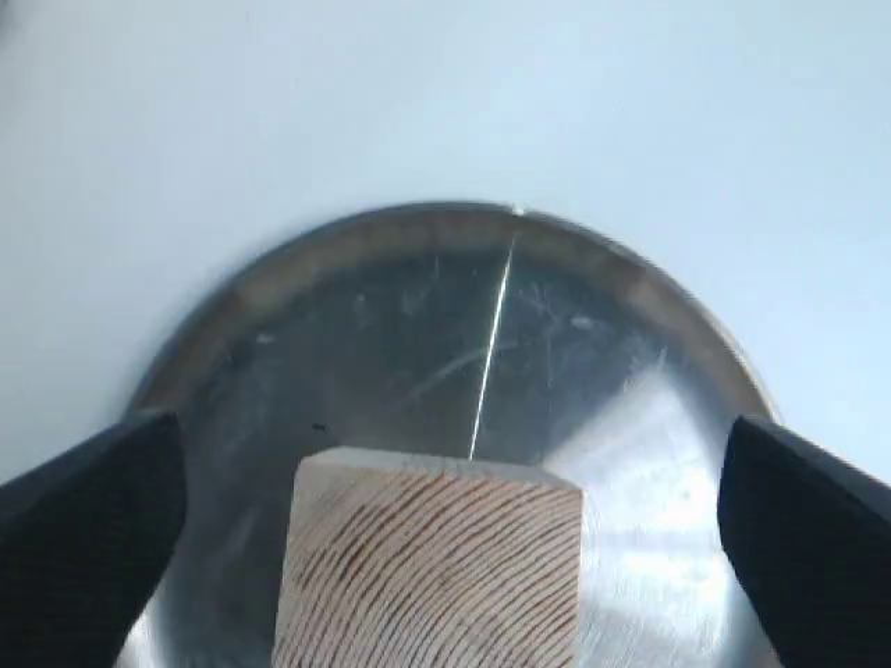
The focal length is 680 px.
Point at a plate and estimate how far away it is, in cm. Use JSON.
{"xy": [419, 308], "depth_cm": 27.5}
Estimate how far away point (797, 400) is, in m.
0.275
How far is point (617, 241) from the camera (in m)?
0.281
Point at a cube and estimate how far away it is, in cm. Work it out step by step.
Pixel: (433, 571)
Edge pixels: (284, 558), (582, 558)
Size in the image = 582 − 284 = 298 px
Actual size ≈ 8.1 cm
Distance = focal length × actual size / size in the image = 680 × 8.1 / 298 = 18.5 cm
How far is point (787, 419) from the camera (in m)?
0.274
